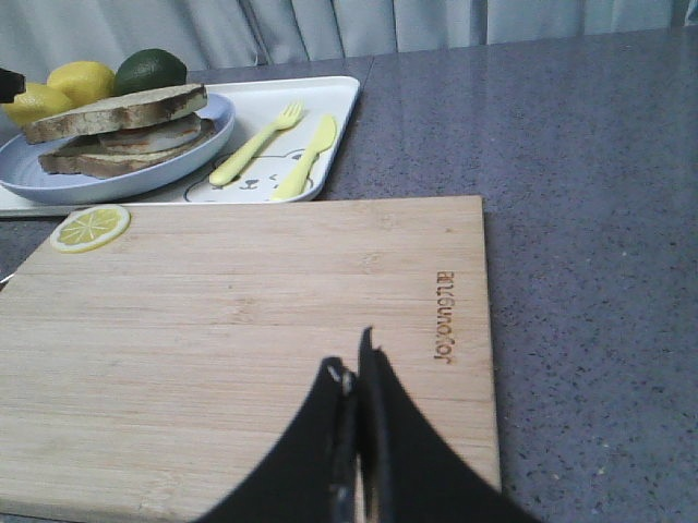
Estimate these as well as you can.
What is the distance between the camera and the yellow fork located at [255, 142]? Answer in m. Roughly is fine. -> 0.50 meters
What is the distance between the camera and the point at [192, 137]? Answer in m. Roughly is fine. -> 0.48 meters
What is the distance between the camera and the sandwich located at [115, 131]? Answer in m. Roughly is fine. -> 0.48 meters
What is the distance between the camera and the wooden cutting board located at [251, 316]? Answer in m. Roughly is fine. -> 0.31 meters
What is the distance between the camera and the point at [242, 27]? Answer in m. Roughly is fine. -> 0.70 meters
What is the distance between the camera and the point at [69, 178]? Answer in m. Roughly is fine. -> 0.51 meters
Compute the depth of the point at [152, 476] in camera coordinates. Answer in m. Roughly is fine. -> 0.24 meters
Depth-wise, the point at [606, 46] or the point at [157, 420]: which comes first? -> the point at [157, 420]
